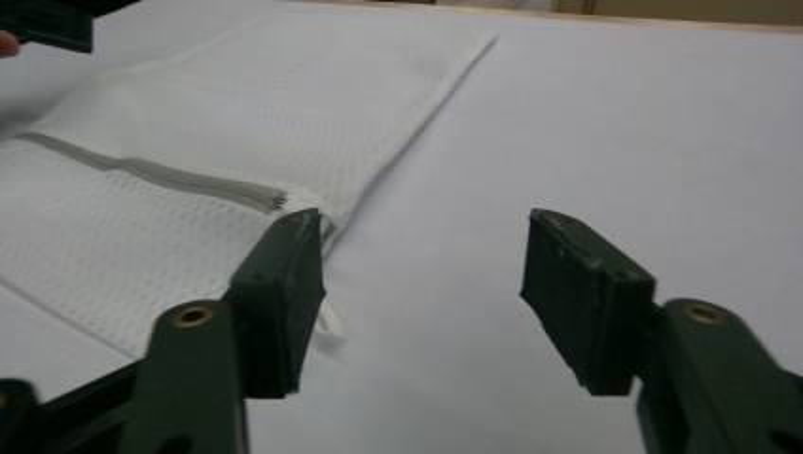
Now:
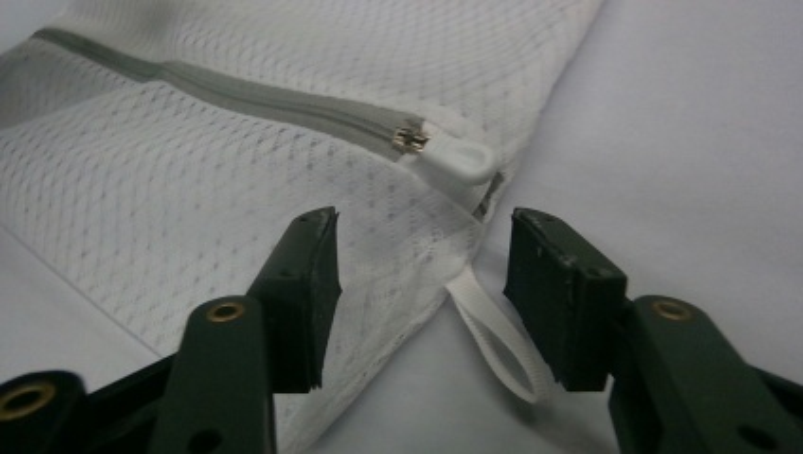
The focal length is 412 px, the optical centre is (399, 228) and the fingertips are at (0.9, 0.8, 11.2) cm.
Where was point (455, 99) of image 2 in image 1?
[309, 182]
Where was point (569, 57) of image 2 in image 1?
[387, 163]
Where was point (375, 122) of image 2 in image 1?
[259, 193]
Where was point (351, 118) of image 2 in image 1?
[245, 191]
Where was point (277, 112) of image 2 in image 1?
[201, 189]
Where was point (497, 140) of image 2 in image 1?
[331, 205]
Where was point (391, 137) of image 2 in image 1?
[267, 201]
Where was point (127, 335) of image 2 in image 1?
[97, 342]
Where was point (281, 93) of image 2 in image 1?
[205, 178]
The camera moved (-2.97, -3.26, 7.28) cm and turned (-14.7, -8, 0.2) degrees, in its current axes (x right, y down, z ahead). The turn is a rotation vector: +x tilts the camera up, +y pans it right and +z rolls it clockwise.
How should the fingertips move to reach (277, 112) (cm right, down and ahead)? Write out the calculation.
In image 1: (201, 189)
Lens distortion: small, but the shift is too small to rely on once the turn is undone
Estimated depth ≈ 14.6 cm
Right of the camera = (x - centre x) · depth / focal length = (277 - 399) · 14.6 / 412 = -4.3 cm
Down from the camera = (y - centre y) · depth / focal length = (112 - 228) · 14.6 / 412 = -4.1 cm
From the fingertips = (right, down, depth) - fingertips = (-4.3, -4.1, 14.6) - (0.9, 0.8, 11.2) = (-5.2, -4.9, 3.4) cm
Between the fingers? no
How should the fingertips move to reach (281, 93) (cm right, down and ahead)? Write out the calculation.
In image 1: (205, 178)
Lens distortion: small, but the shift is too small to rely on once the turn is undone
Estimated depth ≈ 15.4 cm
Right of the camera = (x - centre x) · depth / focal length = (281 - 399) · 15.4 / 412 = -4.4 cm
Down from the camera = (y - centre y) · depth / focal length = (93 - 228) · 15.4 / 412 = -5.0 cm
From the fingertips = (right, down, depth) - fingertips = (-4.4, -5.0, 15.4) - (0.9, 0.8, 11.2) = (-5.3, -5.8, 4.2) cm
Between the fingers? no
